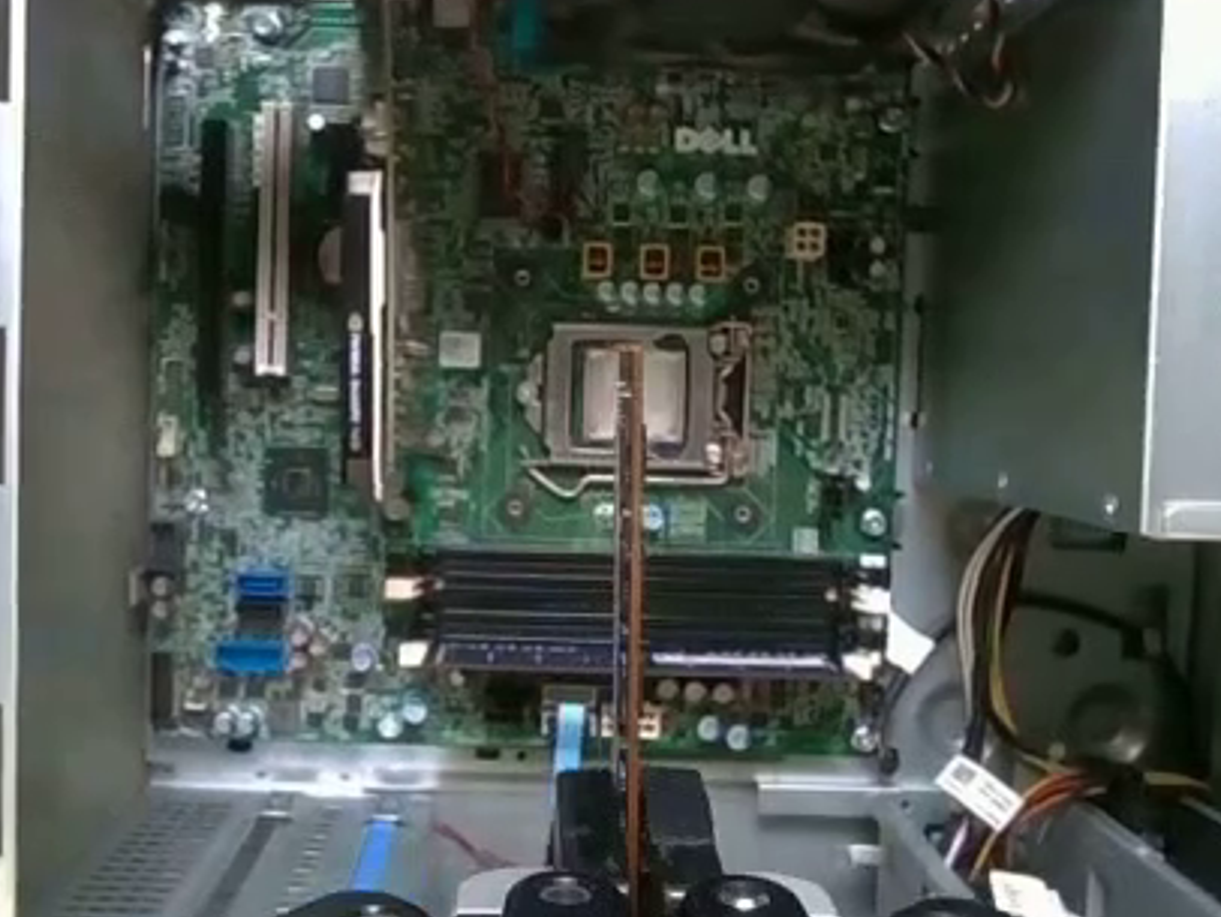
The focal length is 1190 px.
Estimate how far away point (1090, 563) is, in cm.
40.4
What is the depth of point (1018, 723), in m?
0.408
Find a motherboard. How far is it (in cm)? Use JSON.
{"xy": [452, 452], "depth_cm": 39.2}
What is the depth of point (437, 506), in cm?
39.3
